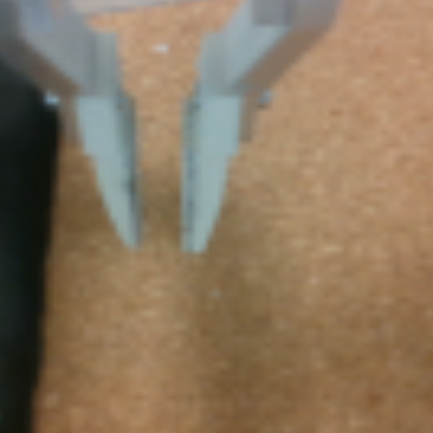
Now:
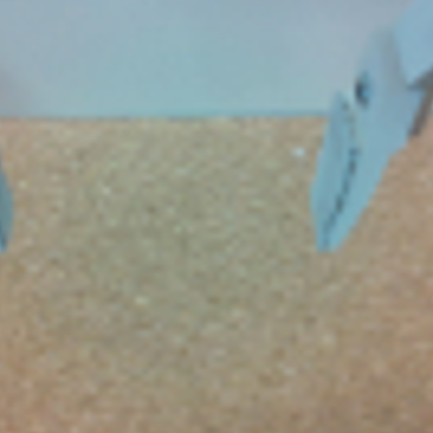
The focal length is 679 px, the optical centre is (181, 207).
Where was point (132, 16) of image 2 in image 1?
out of view
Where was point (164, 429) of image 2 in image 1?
hidden
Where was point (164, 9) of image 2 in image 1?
out of view
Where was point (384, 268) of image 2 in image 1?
[254, 163]
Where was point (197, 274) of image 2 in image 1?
hidden
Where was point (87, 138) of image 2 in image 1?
out of view
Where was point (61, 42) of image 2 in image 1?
out of view
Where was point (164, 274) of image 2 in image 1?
hidden
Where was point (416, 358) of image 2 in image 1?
[287, 259]
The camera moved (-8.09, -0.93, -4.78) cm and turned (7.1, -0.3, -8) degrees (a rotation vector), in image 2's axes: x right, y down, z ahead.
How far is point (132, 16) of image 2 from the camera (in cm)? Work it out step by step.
In image 1: out of view, so can't triangulate
Depth ~ 47.4 cm
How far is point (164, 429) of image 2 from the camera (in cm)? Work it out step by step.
In image 1: hidden, so can't triangulate
Depth ~ 35.6 cm
